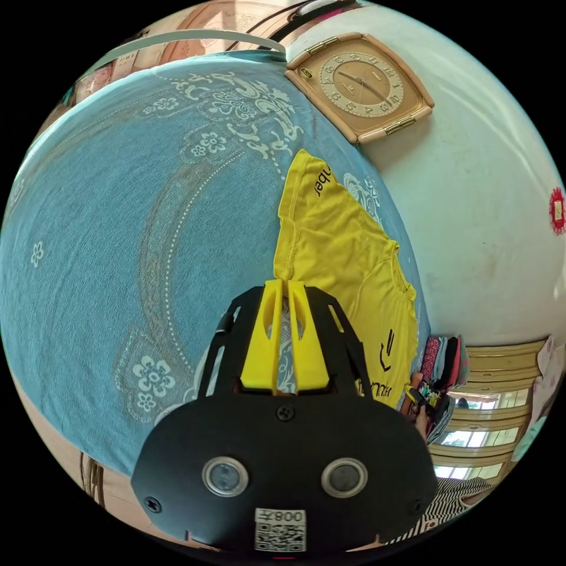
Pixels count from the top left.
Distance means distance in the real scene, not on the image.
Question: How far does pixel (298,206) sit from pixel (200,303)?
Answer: 25.0 centimetres

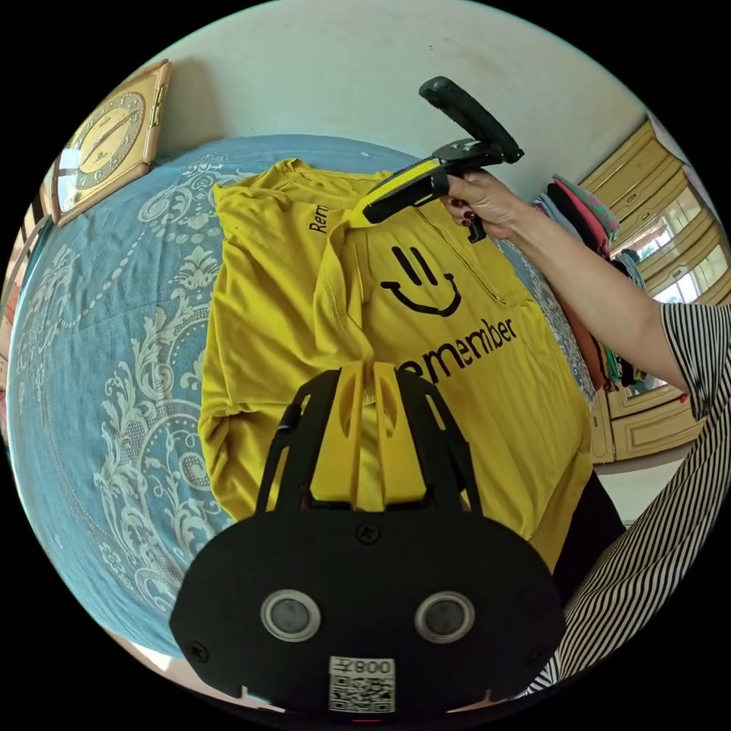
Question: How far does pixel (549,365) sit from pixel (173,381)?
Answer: 78.2 centimetres

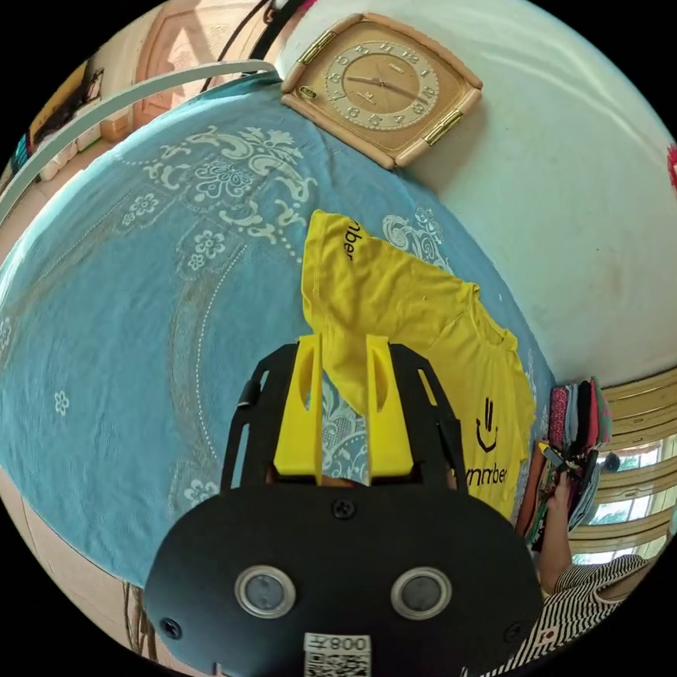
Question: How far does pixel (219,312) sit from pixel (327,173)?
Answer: 43.3 centimetres

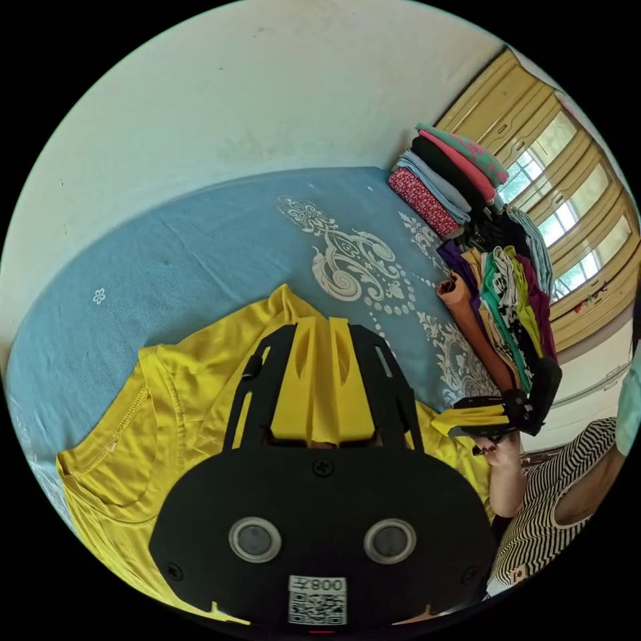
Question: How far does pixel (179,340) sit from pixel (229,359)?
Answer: 7.9 centimetres

